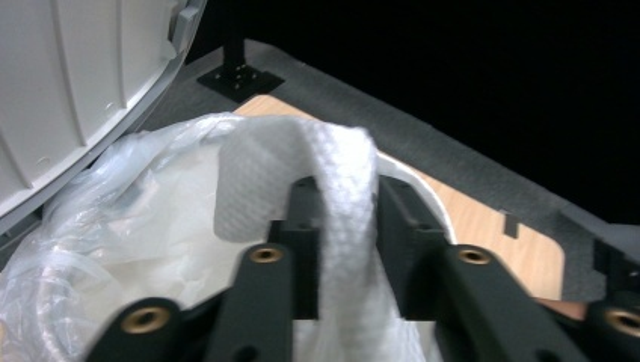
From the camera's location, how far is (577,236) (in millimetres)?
1401

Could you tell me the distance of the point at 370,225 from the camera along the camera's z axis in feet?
0.338

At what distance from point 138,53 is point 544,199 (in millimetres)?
1764

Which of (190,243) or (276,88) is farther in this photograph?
(276,88)

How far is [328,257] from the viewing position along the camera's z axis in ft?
0.311

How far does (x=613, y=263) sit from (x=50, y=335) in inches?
69.12

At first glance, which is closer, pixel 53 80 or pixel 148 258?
pixel 53 80

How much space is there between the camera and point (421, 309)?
3.14 inches

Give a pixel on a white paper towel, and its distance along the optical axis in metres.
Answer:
(302,151), 0.123 metres

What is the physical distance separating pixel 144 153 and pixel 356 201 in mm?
149

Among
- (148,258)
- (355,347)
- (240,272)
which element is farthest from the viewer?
(148,258)

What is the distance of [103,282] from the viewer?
0.176 meters

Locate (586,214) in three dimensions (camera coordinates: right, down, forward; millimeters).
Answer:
(1151, 146, 1404)

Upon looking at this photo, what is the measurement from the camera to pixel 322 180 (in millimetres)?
105

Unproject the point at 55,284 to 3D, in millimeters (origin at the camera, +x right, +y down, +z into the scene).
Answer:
(-121, 47, 148)

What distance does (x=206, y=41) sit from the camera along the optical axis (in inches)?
69.64

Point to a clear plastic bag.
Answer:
[129,227]

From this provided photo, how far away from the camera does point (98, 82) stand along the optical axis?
0.514 feet

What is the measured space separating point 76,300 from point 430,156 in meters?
1.596
